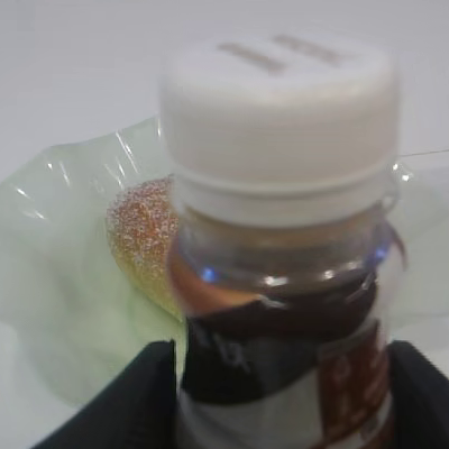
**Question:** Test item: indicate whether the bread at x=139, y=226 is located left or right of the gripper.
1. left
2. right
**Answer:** 1. left

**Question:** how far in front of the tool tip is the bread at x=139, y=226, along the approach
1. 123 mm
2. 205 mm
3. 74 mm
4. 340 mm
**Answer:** 1. 123 mm

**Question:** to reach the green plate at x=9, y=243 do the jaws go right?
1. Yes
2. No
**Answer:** 2. No

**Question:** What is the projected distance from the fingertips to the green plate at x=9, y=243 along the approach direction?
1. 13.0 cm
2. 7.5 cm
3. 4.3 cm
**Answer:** 1. 13.0 cm

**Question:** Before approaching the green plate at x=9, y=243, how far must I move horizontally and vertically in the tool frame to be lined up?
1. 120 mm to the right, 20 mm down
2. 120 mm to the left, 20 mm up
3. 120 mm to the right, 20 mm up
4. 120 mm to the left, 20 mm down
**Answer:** 4. 120 mm to the left, 20 mm down

